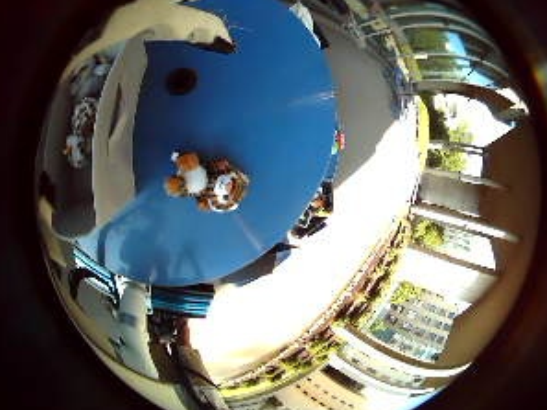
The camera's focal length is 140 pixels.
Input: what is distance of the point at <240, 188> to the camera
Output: 30.2 cm
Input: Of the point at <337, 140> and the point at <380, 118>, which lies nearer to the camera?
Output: The point at <337, 140>
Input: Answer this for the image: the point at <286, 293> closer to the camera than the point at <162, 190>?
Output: Nope
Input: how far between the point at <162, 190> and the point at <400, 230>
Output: 783.2 cm
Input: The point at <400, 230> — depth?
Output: 490.7 cm
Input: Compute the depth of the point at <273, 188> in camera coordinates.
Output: 40.9 cm
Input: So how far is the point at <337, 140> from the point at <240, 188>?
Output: 80.3 cm
